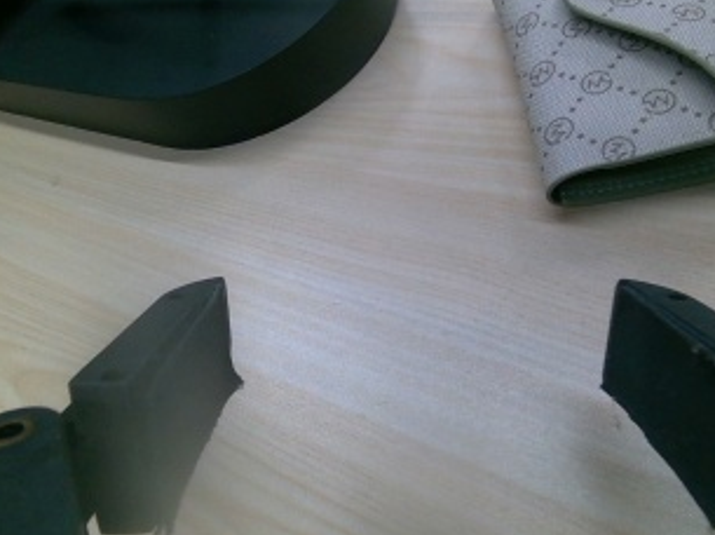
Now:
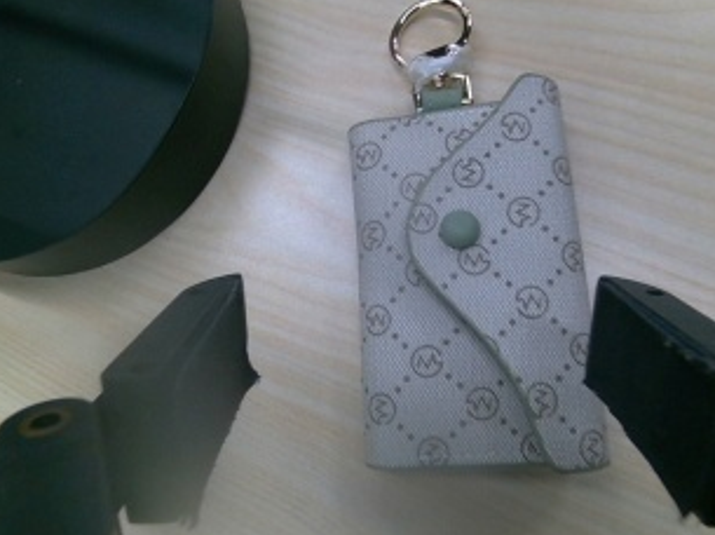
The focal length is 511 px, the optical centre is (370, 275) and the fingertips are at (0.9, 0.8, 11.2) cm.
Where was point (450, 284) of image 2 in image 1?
[609, 13]
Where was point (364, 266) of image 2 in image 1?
[522, 47]
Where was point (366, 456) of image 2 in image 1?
[546, 183]
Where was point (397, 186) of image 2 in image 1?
out of view
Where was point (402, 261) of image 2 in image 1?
[557, 27]
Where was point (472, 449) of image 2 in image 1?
[658, 137]
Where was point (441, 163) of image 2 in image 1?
out of view
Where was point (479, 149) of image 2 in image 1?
out of view
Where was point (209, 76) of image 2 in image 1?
out of view
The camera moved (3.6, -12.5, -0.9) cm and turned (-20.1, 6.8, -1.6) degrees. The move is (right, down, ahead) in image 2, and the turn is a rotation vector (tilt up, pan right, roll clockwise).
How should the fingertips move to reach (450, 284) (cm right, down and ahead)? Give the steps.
Same point in image 1: (609, 13)
Lens distortion: small
With the camera's turn undone = (609, 13) rotated by (20.1, -6.8, 1.6) degrees = (607, -242)
Disparity in y = -242 - 284 = -526 px
Pixels from centre = -242 - 275 = -517 px
Depth = (focal length × move down - pixels from centre × move ahead) / disparity = (511 × (-12.5) - (-517) × (-0.9)) / (-526) = (-6387.5 - 465.3) / (-526) = -6852.8 / (-526) = 13.0 cm
Right of the camera = (x - centre x) × depth / focal length = (450 - 370) × 13.0 / 511 = 2.0 cm
Down from the camera = (y - centre y) × depth / focal length = (284 - 275) × 13.0 / 511 = 0.2 cm
Offset = (right, down, depth) - fingertips = (2.0, 0.2, 13.0) - (0.9, 0.8, 11.2) = (1.1, -0.6, 1.8) cm
Between the fingers? no
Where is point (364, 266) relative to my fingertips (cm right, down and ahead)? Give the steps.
Same point in image 1: (522, 47)
Lens distortion: small
With the camera's turn undone = (522, 47) rotated by (20.1, -6.8, 1.6) degrees = (499, -202)
Disparity in y = -202 - 266 = -468 px
Pixels from centre = -202 - 275 = -477 px
Depth = (focal length × move down - pixels from centre × move ahead) / disparity = (511 × (-12.5) - (-477) × (-0.9)) / (-468) = (-6387.5 - 429.3) / (-468) = -6816.8 / (-468) = 14.6 cm
Right of the camera = (x - centre x) × depth / focal length = (364 - 370) × 14.6 / 511 = -0.2 cm
Down from the camera = (y - centre y) × depth / focal length = (266 - 275) × 14.6 / 511 = -0.3 cm
Offset = (right, down, depth) - fingertips = (-0.2, -0.3, 14.6) - (0.9, 0.8, 11.2) = (-1.1, -1.1, 3.4) cm
Between the fingers? no
